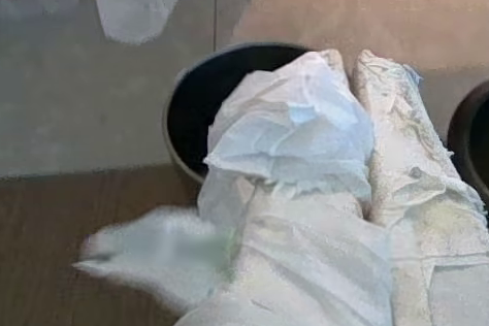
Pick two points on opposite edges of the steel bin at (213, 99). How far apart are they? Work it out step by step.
Actual span ≈ 15.4 cm
Opposite edges: (170, 152), (260, 43)
Span in pixels = sqrt((260 - 170)^2 + (152 - 43)^2) = 141 px
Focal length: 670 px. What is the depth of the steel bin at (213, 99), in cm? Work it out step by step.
Distance from the camera = focal length * actual span / span in pixels = 670 * 15.4 / 141 = 73.2 cm
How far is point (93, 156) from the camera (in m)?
1.01
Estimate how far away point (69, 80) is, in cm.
111.9
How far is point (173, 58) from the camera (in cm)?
113.6
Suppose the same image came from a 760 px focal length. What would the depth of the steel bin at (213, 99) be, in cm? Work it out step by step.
Distance from the camera = focal length * actual span / span in pixels = 760 * 15.4 / 141 = 83.0 cm
